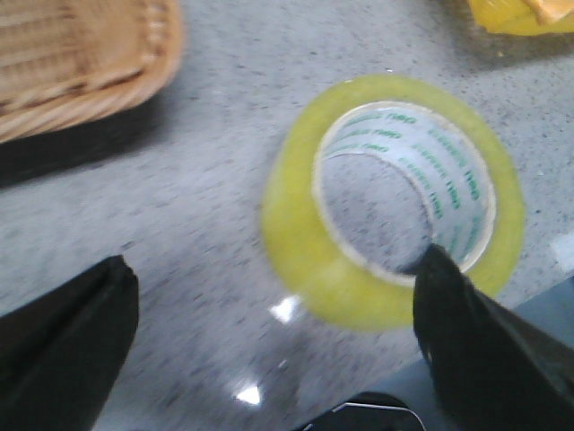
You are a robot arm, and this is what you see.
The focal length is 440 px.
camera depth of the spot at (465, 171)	20 cm
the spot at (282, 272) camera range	19 cm
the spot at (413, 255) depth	23 cm
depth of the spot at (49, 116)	15 cm
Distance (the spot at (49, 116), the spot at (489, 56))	26 cm
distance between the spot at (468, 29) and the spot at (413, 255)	17 cm
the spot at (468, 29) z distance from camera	30 cm
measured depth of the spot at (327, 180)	23 cm
